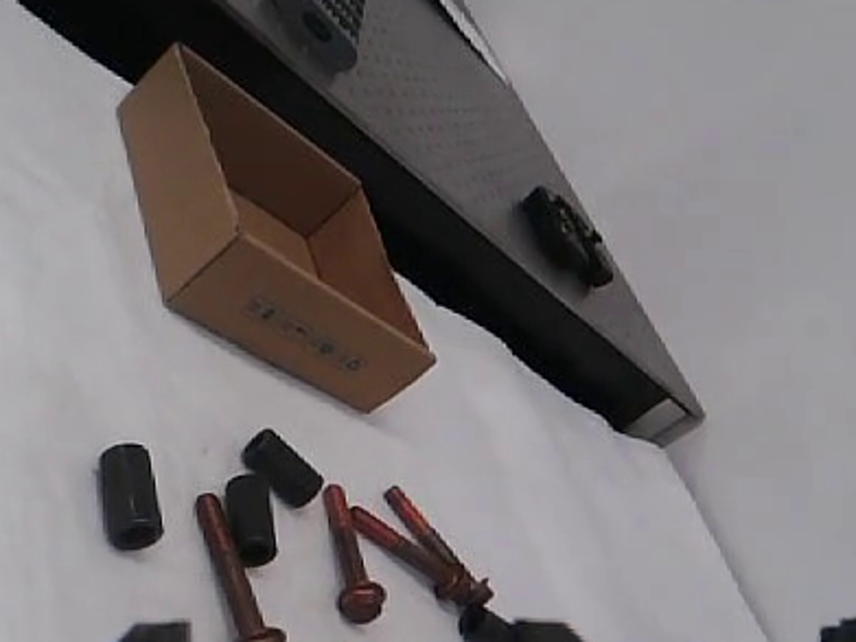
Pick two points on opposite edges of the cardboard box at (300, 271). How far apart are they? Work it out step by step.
Actual span ≈ 19.1 cm
Edge pixels: (123, 134), (425, 368)
Span in the image = sqrt((425 - 123)^2 + (368 - 134)^2) = 382 px
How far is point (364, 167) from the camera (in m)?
0.721
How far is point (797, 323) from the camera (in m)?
0.991
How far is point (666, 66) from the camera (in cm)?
120.4
